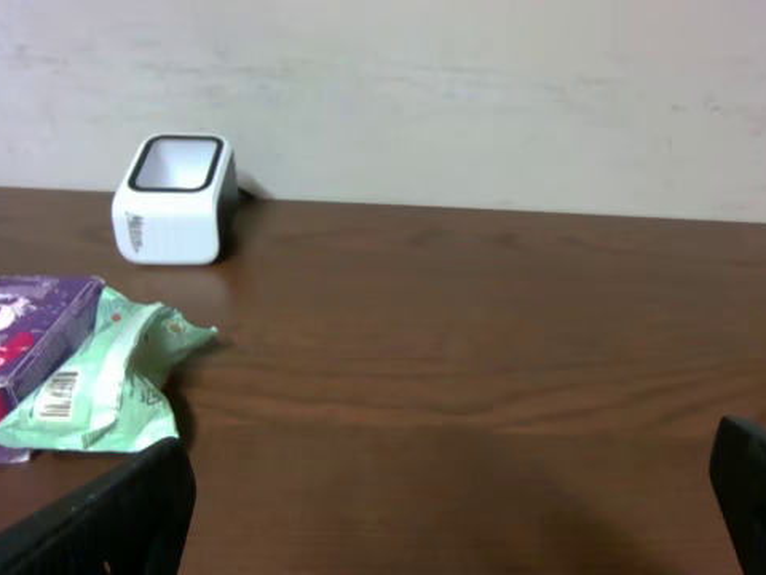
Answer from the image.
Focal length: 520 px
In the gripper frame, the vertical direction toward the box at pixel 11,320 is down.
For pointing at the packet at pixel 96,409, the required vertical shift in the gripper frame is down.
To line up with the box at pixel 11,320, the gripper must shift left.
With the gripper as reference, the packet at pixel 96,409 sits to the left.
